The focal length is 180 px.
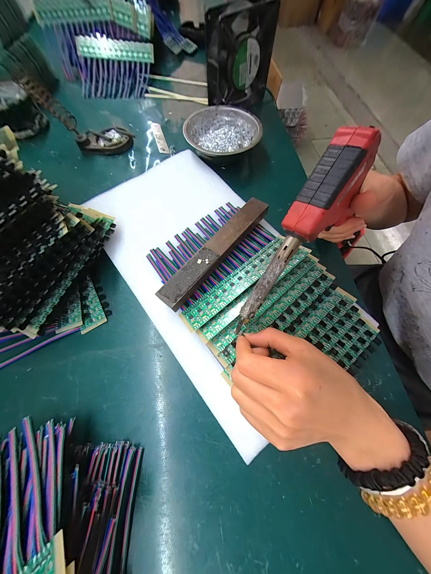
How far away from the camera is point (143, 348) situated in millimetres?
216

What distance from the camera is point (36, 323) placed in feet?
0.68

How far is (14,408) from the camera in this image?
194mm

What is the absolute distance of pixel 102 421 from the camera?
190mm

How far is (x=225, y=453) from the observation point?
0.600 ft

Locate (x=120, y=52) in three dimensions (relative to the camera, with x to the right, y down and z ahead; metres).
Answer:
(-0.227, -0.559, 0.432)

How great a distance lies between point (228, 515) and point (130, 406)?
0.444ft

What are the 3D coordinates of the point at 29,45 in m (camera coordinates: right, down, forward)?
(-0.394, -0.512, 0.383)

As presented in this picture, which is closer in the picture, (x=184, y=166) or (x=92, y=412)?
(x=92, y=412)

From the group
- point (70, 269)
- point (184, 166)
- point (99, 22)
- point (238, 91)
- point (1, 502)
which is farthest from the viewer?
point (99, 22)

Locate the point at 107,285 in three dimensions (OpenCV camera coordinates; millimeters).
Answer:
(-146, -2, 244)

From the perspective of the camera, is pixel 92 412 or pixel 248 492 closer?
pixel 248 492

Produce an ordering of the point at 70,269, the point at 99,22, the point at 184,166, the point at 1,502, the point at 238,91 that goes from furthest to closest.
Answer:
the point at 99,22, the point at 238,91, the point at 184,166, the point at 70,269, the point at 1,502

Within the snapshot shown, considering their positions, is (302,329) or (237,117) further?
(237,117)

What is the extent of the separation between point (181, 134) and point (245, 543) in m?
0.57

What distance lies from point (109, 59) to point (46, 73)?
0.489 ft

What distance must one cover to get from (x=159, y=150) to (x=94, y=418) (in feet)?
1.41

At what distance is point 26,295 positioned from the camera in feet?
0.68

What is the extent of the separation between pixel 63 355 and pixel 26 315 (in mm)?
59

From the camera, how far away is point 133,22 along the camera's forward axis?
1.357 feet

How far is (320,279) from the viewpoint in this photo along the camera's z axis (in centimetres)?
21.7

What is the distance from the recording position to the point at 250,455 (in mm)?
172

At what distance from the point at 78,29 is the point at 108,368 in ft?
2.42
